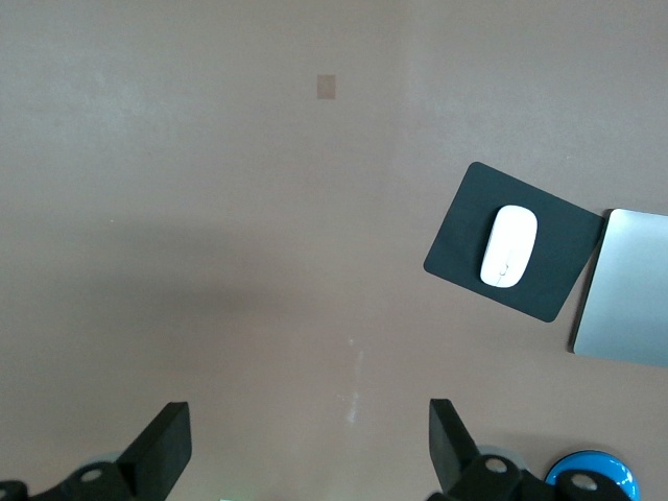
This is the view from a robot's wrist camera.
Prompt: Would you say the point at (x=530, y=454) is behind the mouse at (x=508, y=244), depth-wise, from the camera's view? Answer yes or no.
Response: yes

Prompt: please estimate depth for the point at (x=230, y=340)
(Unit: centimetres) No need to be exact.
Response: 59 centimetres

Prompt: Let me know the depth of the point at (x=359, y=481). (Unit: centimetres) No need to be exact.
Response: 64 centimetres

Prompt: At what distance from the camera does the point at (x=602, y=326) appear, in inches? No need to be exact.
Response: 22 inches

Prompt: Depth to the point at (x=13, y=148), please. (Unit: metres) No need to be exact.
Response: 0.55 metres

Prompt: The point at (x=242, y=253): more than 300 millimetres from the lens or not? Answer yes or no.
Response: yes

